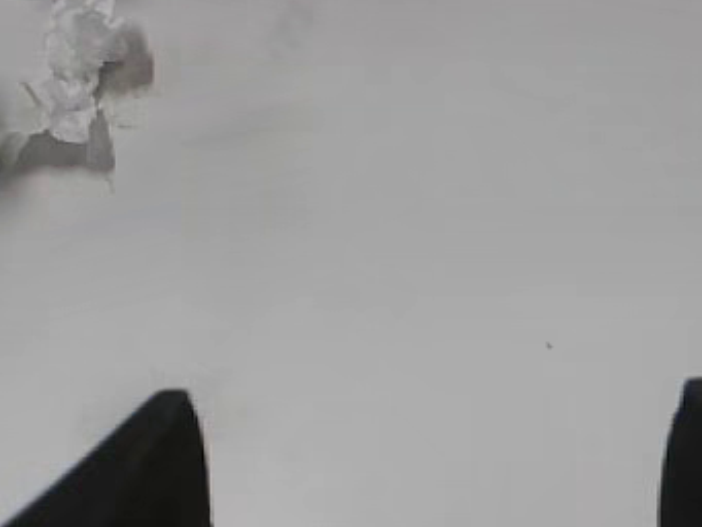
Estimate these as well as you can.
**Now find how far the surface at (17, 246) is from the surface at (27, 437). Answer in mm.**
About 95 millimeters

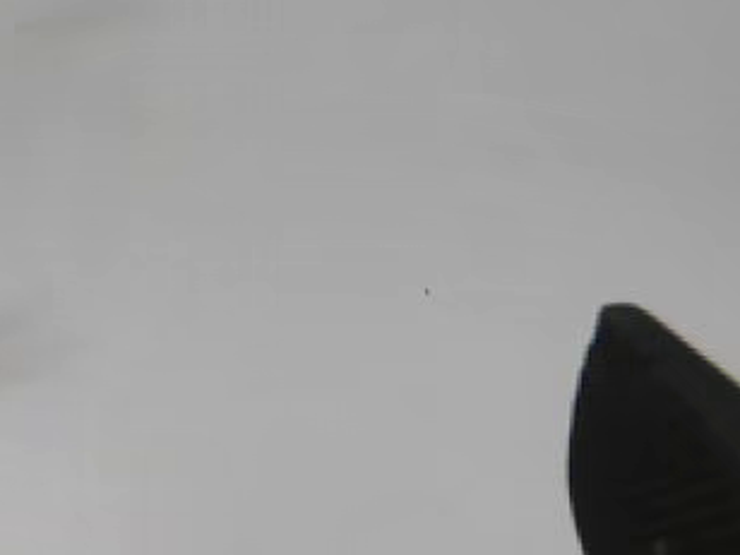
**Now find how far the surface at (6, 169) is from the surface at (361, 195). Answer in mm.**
About 129 millimeters

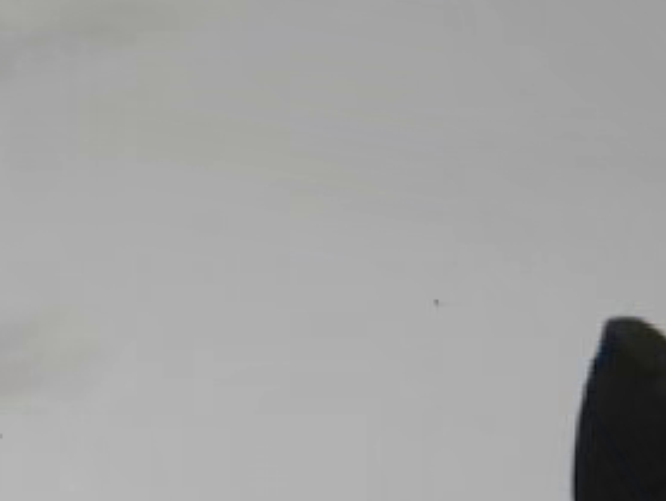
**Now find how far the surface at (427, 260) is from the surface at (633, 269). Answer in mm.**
About 71 millimeters

